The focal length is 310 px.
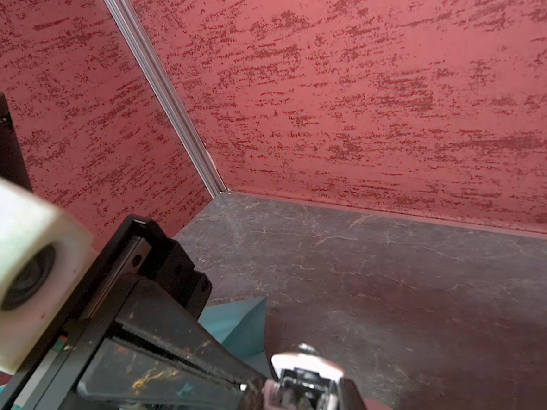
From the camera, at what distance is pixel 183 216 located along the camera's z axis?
2.782 feet

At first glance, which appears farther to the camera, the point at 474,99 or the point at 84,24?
the point at 84,24

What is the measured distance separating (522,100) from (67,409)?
469 mm

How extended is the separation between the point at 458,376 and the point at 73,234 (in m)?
0.38

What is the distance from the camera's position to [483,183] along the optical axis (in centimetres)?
43.4

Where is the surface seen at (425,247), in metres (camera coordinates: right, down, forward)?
(0.235, 0.062, 0.464)

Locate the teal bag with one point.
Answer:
(238,319)

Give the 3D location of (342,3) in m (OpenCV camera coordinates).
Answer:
(0.090, -0.241, 0.414)

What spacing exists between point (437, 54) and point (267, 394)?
0.42m

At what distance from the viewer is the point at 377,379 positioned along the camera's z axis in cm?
34.6

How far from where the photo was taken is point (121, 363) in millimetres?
124

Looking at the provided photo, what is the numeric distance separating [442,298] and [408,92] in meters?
0.26

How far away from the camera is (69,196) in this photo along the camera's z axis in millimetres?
654

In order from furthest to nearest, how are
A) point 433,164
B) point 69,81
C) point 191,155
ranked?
point 191,155, point 69,81, point 433,164

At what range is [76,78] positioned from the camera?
0.65 m

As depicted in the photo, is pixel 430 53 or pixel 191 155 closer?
pixel 430 53

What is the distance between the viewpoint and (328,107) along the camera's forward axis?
523 millimetres

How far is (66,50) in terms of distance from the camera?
631 millimetres
